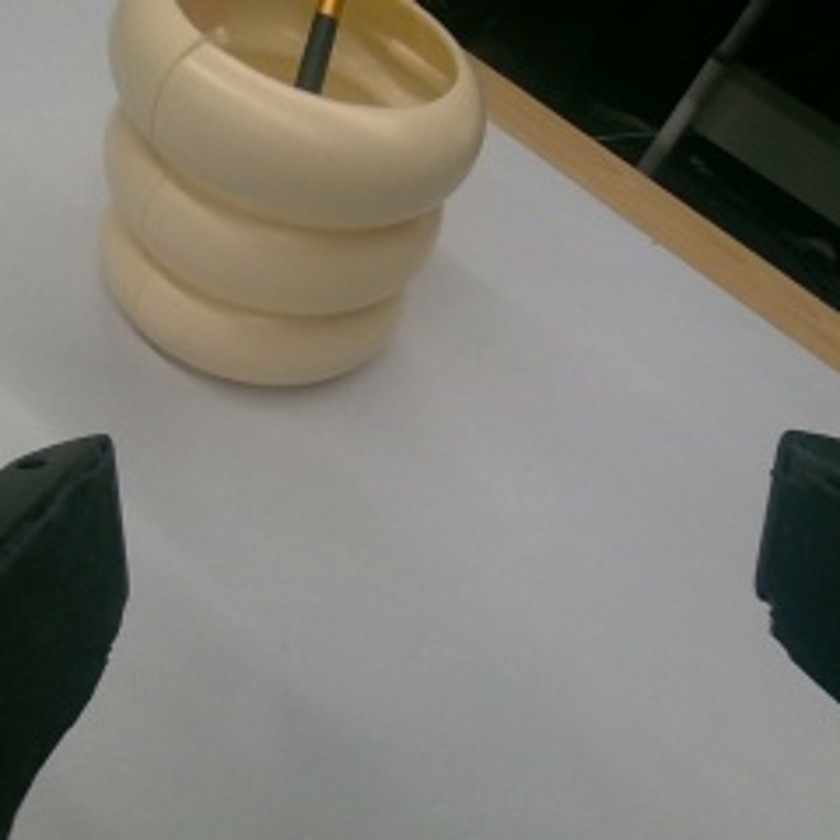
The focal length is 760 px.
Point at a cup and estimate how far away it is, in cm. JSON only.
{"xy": [285, 187], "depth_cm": 18.2}
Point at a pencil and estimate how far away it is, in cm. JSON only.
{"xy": [320, 43], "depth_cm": 21.4}
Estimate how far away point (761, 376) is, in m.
0.346
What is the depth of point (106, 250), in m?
0.233
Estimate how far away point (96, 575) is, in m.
0.086
